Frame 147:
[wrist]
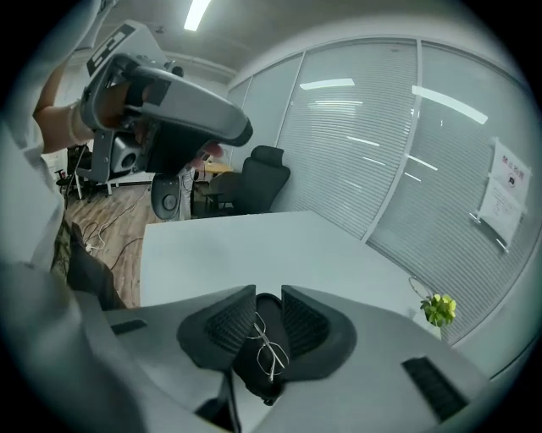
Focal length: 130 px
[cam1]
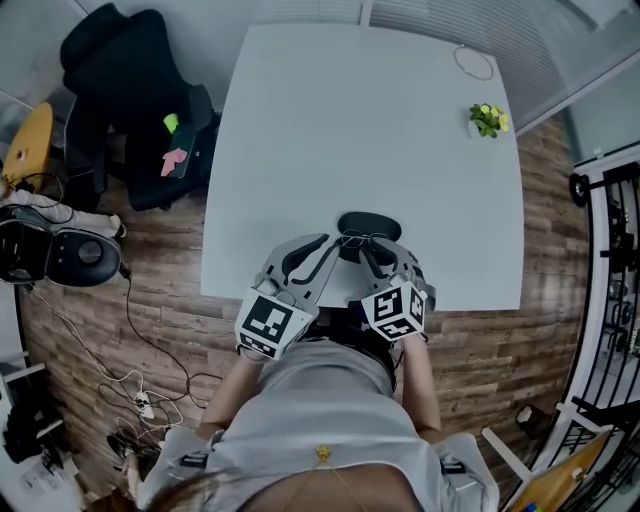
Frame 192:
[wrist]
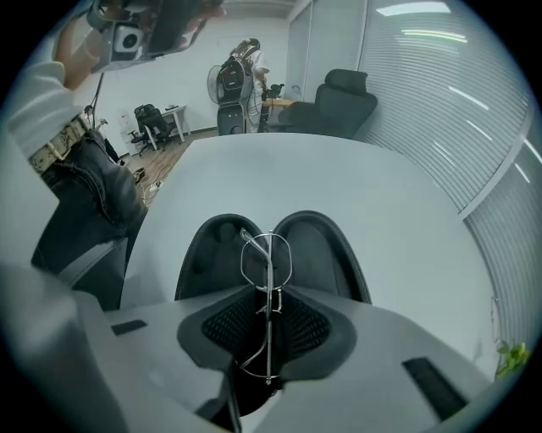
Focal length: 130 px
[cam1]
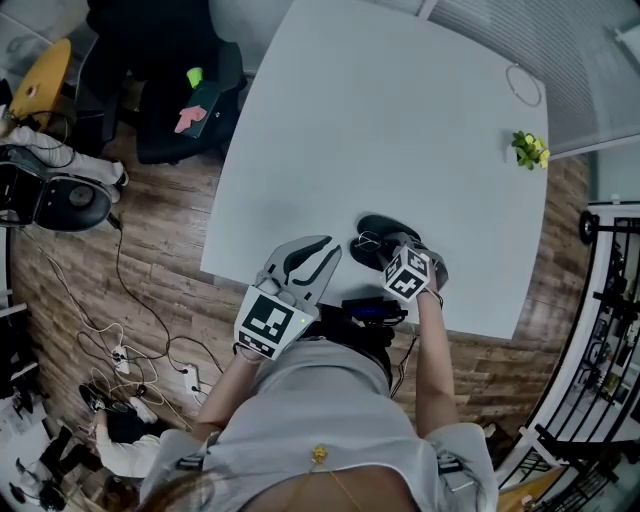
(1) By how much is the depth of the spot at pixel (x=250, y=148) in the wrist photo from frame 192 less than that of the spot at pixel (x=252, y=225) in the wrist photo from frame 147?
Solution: 236 millimeters.
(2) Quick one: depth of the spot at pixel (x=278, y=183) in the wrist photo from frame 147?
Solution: 1053 millimeters.
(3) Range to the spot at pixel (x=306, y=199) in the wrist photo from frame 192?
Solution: 189 millimeters.
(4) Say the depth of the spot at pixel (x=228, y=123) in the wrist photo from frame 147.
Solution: 70 millimeters.
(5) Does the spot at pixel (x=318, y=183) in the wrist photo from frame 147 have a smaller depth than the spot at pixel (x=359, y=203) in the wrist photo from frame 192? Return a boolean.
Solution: False
